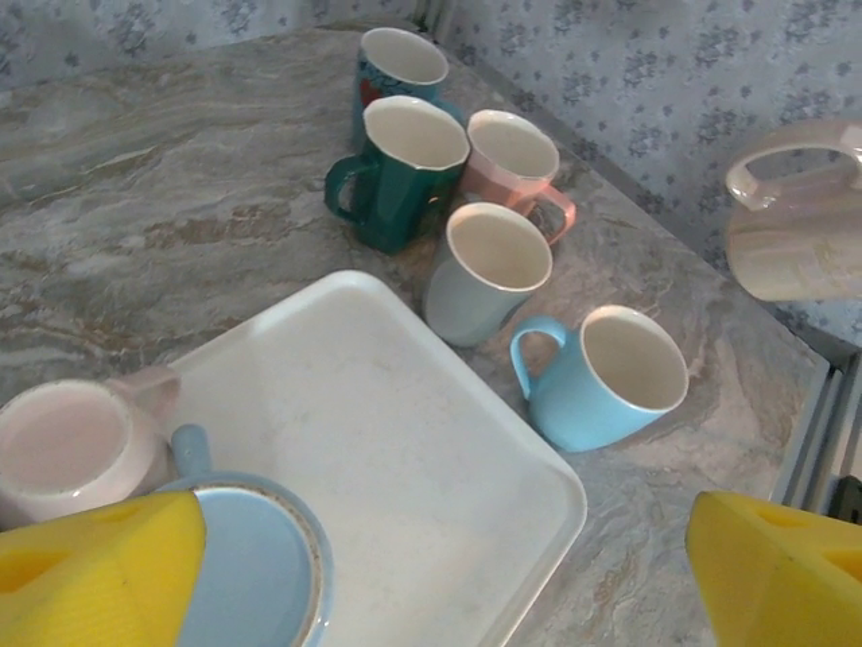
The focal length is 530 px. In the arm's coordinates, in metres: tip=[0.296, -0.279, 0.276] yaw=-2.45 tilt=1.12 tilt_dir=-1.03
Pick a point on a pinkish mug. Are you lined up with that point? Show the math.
Pinkish mug: at (68, 452)
Going straight down, the gripper lands at: (323, 640)
Gap right in the image ≈ -0.116 m
Gap up in the image ≈ 0.059 m
Image right, in the arm's axes = (cos(yaw), sin(yaw)) = (cos(-2.45), sin(-2.45)) = (-0.770, -0.638)
Image up, in the arm's axes = (-sin(yaw), cos(yaw)) = (0.638, -0.770)
Move = gap right × image right + gap up × image up = -0.116 × (-0.770, -0.638) + 0.059 × (0.638, -0.770) = (0.127, 0.029) m
Target = tip + move = (0.296, -0.279) + (0.127, 0.029) = (0.423, -0.250) m
Distance to move = √(0.127² + 0.029²) = 0.130 m
Lined up (within 0.02 m)? 0.130 ≥ 0.02, so no
